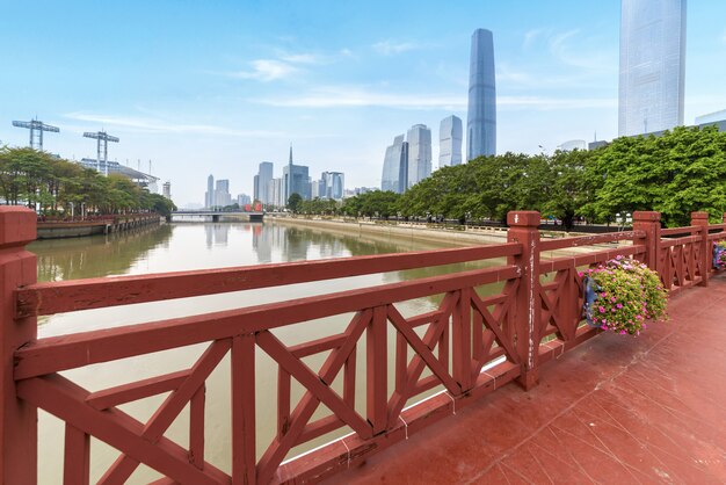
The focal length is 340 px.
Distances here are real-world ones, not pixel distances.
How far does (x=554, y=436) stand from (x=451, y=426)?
0.62m

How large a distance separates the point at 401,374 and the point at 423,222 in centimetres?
5484

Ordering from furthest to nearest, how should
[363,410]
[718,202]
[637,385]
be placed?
[718,202], [363,410], [637,385]

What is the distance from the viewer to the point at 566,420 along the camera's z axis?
229 cm

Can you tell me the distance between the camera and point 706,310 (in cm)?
462

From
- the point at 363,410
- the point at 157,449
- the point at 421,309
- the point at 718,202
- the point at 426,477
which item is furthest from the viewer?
the point at 718,202

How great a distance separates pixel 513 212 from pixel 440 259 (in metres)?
0.89

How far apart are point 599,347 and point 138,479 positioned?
551 cm

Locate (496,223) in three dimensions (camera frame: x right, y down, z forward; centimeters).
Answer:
(1585, -226, 4066)

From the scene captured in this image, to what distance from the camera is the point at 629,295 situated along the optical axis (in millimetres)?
3135

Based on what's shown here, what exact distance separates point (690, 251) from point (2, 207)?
7.93m

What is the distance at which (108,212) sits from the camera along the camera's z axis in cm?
6291

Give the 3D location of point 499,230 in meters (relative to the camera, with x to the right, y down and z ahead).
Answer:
(12.18, -1.09, 30.70)

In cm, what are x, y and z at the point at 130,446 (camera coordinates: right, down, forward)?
(-80, 70, 118)

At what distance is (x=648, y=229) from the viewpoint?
4.27 metres

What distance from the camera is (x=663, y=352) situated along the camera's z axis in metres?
3.36

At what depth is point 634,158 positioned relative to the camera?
21375mm

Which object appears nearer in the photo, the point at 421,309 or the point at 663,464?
the point at 663,464

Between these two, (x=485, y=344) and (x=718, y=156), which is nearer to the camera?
(x=485, y=344)

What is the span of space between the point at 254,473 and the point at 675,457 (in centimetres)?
230

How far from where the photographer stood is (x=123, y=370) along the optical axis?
23.2 feet

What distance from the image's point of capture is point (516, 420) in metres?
2.29
